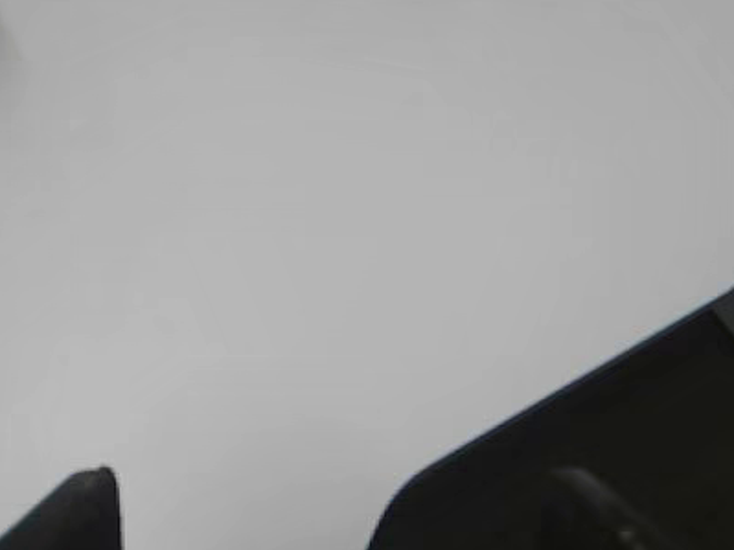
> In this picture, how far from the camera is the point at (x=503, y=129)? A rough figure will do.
40 cm
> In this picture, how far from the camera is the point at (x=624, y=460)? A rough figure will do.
106 cm
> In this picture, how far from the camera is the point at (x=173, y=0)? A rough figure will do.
42 cm
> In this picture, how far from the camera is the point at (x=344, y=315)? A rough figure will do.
35 cm
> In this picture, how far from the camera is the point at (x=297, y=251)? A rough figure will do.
36 cm
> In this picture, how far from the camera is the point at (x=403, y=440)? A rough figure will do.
33 cm
